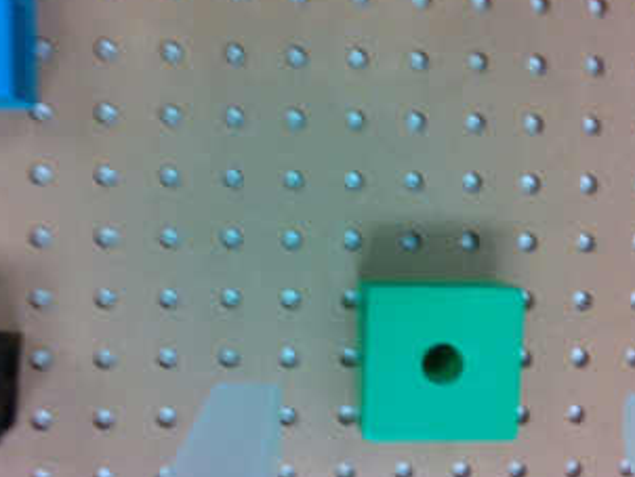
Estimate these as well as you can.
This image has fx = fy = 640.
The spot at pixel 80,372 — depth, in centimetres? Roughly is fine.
27
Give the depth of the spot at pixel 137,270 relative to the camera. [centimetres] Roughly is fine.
27
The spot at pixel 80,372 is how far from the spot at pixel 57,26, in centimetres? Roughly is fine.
14
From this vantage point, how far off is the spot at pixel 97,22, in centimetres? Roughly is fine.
26
